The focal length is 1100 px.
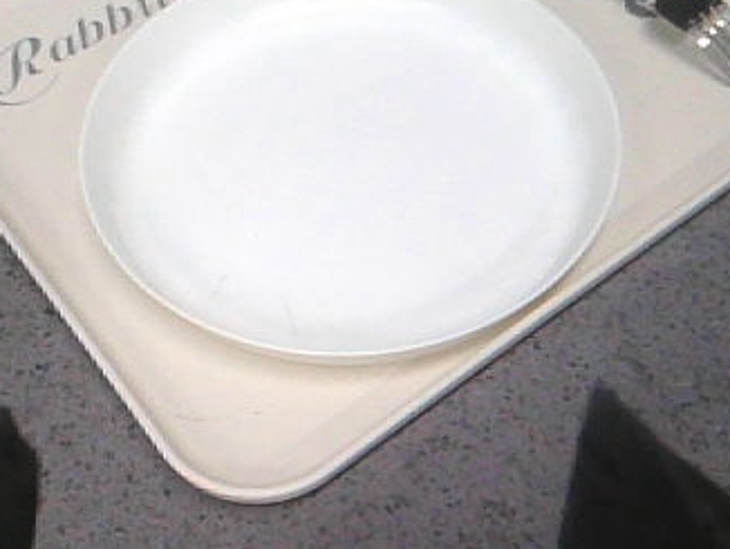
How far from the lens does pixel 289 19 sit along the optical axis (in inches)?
16.83

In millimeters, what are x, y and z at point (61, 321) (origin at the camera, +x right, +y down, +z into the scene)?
(-100, 15, 356)

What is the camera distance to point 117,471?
32.6cm

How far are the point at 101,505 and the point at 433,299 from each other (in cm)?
12.0

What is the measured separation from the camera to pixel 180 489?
1.059 feet

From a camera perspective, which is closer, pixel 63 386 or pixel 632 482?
pixel 632 482

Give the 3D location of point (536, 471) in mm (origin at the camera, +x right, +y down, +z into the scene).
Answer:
(50, 57, 325)

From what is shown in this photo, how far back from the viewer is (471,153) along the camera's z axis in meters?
0.389

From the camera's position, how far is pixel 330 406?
336mm

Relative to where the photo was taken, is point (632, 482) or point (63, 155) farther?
point (63, 155)

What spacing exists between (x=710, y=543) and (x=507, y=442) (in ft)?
0.795

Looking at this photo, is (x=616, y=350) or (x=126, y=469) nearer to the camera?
(x=126, y=469)

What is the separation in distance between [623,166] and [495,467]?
0.124 metres

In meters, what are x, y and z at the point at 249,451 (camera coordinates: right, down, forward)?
(-0.034, 0.053, 0.327)

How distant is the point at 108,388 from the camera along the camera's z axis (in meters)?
0.342

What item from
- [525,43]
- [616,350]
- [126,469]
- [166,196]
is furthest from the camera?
[525,43]

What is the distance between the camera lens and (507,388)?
1.118 feet

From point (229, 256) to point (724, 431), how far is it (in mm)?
162

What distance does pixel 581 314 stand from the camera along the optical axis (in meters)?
0.355

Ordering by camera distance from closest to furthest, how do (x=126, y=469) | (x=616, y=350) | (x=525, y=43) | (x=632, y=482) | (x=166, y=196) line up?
(x=632, y=482)
(x=126, y=469)
(x=616, y=350)
(x=166, y=196)
(x=525, y=43)

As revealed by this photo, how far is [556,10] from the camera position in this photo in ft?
1.423

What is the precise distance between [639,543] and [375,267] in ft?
0.859

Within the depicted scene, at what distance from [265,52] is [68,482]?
7.19 inches
